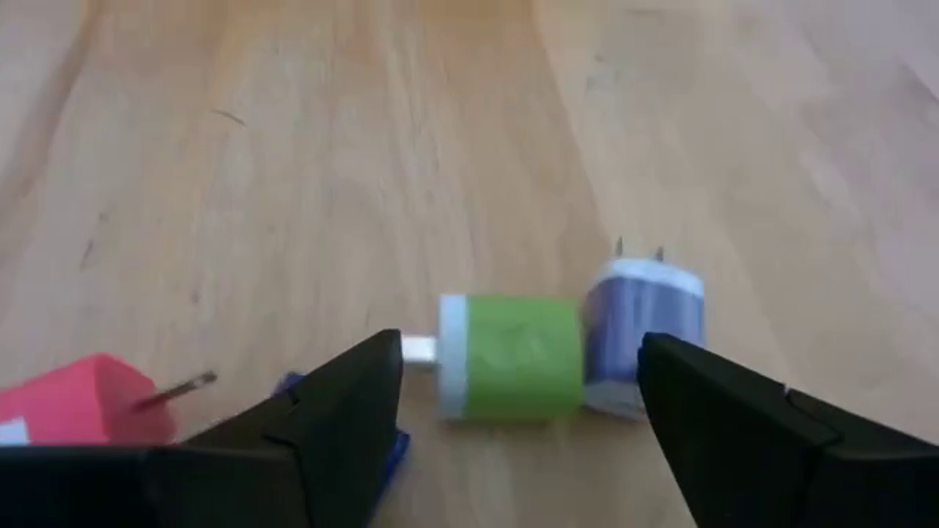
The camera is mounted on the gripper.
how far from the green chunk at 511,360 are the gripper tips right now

I estimate 0.4 cm.

